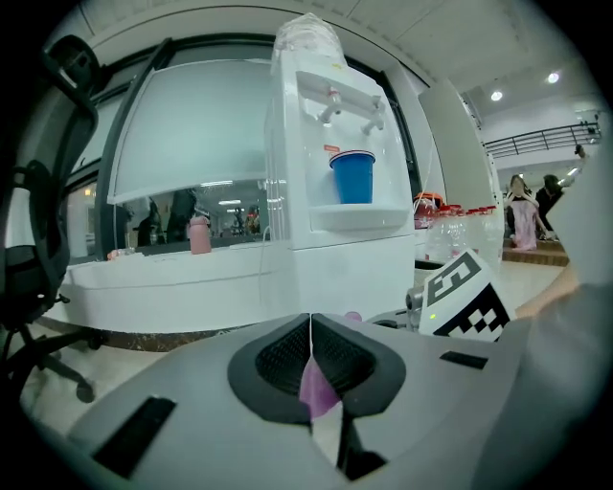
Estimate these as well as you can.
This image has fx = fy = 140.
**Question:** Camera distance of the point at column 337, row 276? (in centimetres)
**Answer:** Around 21.9 centimetres.

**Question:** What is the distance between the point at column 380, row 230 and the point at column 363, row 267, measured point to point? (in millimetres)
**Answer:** Around 76 millimetres.

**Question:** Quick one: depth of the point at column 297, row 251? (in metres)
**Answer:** 0.198 metres, roughly.

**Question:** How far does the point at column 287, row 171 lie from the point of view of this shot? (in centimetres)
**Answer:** 18.8 centimetres or so.

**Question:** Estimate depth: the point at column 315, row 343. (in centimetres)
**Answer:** Around 9.6 centimetres.

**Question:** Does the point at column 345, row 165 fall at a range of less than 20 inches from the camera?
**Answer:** Yes

